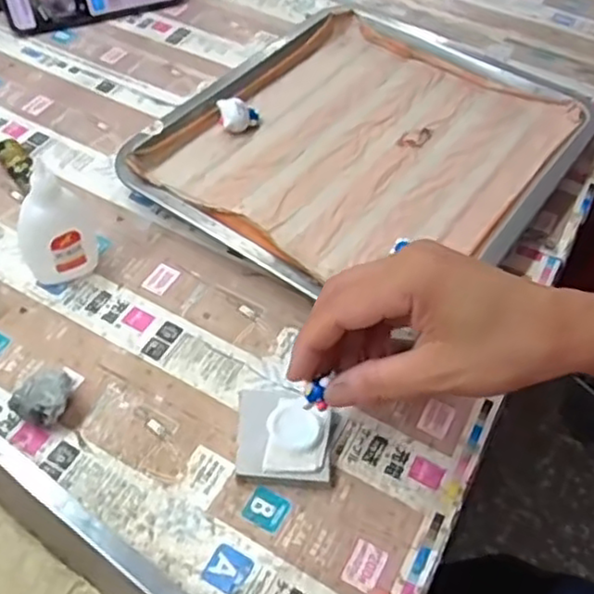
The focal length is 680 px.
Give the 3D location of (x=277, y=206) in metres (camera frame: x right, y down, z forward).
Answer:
(-0.014, -0.066, 0.494)

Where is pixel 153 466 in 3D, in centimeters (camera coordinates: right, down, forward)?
(-7.6, 8.9, 35.8)

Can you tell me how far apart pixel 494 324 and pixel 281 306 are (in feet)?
0.53

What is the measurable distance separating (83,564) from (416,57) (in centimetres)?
49.1

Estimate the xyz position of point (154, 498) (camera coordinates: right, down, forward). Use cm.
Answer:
(-7.3, 10.3, 34.6)

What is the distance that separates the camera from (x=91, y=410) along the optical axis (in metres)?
0.38

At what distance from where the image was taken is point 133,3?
2.086ft

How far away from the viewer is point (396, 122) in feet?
1.85

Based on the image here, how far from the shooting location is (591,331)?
0.31 metres

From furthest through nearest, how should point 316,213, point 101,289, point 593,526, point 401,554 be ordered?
point 593,526 → point 316,213 → point 101,289 → point 401,554

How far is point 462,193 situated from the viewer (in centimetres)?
51.4

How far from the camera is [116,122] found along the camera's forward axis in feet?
1.75

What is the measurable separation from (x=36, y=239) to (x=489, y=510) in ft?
2.98

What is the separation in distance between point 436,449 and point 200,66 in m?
0.39

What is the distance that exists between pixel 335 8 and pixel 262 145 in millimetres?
177

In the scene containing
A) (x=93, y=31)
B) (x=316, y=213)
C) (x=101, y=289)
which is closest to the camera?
(x=101, y=289)

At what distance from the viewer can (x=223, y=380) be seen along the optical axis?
0.40m

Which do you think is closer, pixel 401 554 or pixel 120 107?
pixel 401 554

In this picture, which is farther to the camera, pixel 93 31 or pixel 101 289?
pixel 93 31

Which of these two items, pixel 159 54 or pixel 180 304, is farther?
pixel 159 54

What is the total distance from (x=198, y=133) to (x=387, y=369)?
27.9 centimetres

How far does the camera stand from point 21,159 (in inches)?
19.04

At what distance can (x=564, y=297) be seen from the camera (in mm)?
317
